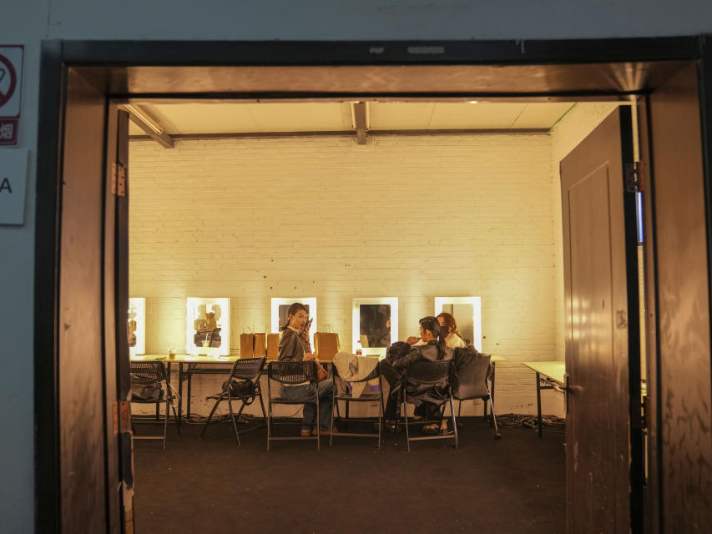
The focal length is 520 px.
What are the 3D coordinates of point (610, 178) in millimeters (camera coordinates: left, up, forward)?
(-1062, 368, 2204)

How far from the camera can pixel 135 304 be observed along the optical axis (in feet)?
22.4

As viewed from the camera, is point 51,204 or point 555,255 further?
point 555,255

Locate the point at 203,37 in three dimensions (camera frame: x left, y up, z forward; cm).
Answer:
(49, 74, 167)

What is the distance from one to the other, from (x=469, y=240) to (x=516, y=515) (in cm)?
381

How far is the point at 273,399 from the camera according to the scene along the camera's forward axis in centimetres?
545

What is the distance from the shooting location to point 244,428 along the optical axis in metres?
6.16

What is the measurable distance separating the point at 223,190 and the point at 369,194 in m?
1.94

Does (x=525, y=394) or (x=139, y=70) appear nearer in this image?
(x=139, y=70)

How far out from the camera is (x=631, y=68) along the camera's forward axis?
172 centimetres

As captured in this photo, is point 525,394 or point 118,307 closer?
point 118,307

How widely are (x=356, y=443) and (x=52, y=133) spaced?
182 inches

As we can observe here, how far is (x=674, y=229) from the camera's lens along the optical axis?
179 cm

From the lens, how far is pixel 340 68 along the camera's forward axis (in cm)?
170

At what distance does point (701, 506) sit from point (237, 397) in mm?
4703

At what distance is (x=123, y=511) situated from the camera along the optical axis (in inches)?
76.7

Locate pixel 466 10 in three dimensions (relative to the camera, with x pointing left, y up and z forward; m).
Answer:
(-0.36, 0.83, 1.70)

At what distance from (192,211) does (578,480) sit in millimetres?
5753

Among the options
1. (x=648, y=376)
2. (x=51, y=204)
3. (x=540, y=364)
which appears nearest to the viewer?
(x=51, y=204)

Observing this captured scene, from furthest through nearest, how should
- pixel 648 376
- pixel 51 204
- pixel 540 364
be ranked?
pixel 540 364 > pixel 648 376 > pixel 51 204

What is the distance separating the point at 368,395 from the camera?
568cm

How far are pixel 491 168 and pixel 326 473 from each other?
4.35 meters

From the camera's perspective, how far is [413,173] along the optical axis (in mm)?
6851
